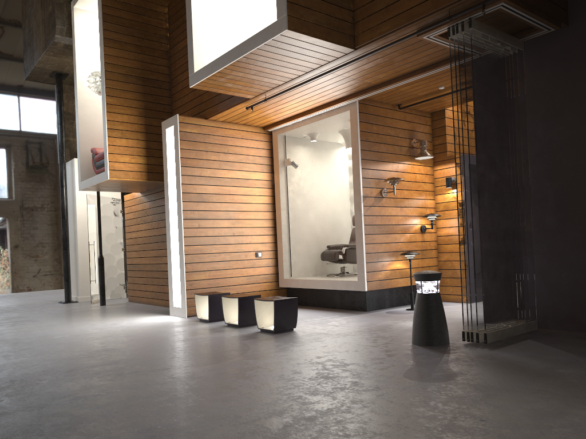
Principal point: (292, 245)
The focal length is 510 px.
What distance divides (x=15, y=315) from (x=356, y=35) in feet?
25.1

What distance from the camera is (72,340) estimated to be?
19.5 feet

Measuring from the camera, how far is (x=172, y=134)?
782cm

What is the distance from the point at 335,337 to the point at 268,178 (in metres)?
4.01

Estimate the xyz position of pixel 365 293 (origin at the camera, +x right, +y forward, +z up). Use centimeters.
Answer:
(106, 739, -71)

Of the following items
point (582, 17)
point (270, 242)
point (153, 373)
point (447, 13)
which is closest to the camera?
point (153, 373)

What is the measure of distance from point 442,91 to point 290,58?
2572 mm

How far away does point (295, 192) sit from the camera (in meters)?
8.81

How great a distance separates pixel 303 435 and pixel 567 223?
12.8 ft

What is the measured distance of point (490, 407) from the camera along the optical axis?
2.91 metres

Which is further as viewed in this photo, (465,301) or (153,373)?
(465,301)

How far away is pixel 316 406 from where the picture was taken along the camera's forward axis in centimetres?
307

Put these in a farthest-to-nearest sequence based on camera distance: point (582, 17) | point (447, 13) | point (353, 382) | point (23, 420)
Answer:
point (582, 17)
point (447, 13)
point (353, 382)
point (23, 420)

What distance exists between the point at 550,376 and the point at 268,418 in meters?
2.02

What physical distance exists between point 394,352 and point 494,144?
2.18 metres

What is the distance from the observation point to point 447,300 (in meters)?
8.09

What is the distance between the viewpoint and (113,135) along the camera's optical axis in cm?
823

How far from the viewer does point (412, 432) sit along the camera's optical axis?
2.57 m

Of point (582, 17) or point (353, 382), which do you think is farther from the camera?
point (582, 17)

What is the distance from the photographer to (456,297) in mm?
7967

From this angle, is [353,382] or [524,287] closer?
[353,382]

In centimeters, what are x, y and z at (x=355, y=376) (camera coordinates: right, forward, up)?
(46, 374, -97)

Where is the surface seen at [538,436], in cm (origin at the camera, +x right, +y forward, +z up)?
(119, 244, -93)
